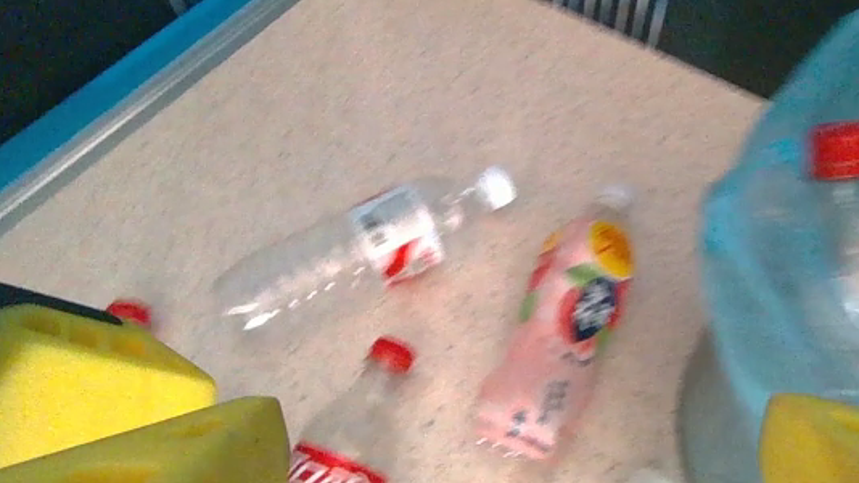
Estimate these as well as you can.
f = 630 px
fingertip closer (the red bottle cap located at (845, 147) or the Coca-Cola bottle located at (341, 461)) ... The red bottle cap.
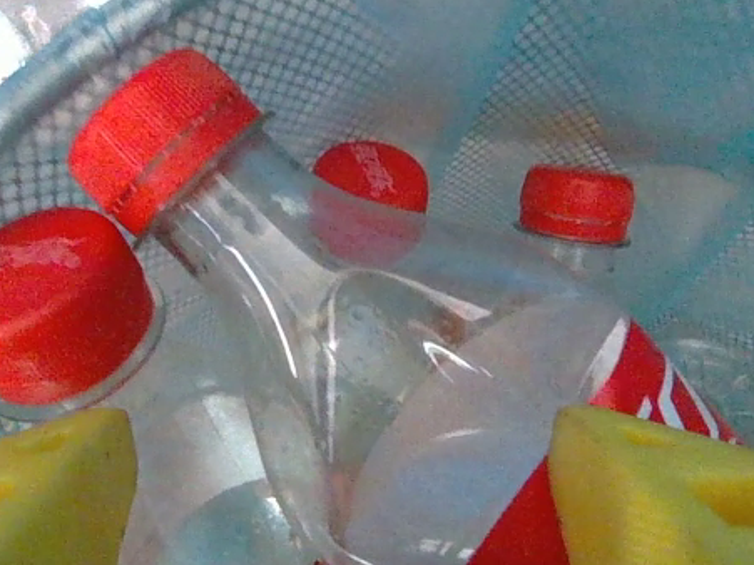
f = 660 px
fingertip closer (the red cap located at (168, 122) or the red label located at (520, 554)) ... The red label.
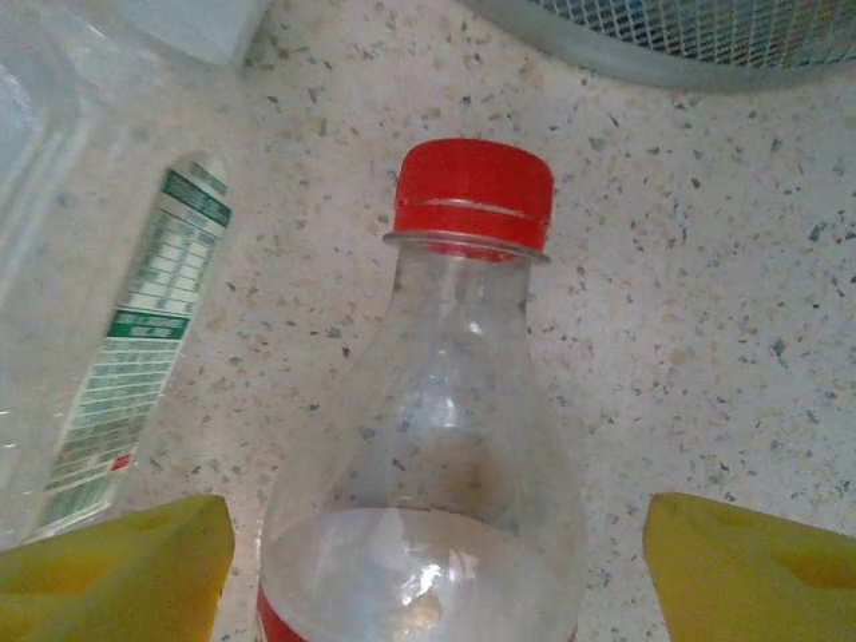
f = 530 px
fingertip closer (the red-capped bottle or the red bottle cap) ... The red-capped bottle.
